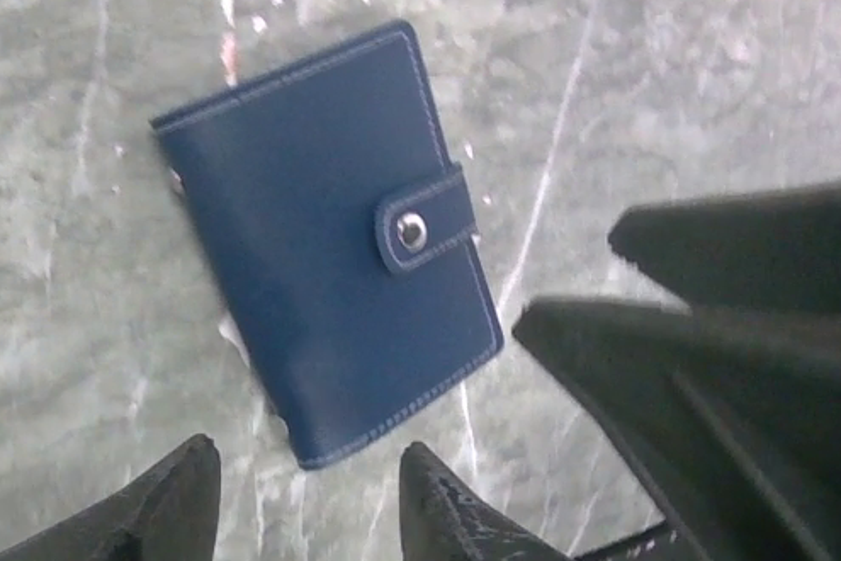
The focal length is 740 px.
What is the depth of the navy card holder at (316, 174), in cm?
20.6
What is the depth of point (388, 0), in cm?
21.6
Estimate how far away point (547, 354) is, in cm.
16.3
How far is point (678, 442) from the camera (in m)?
0.152
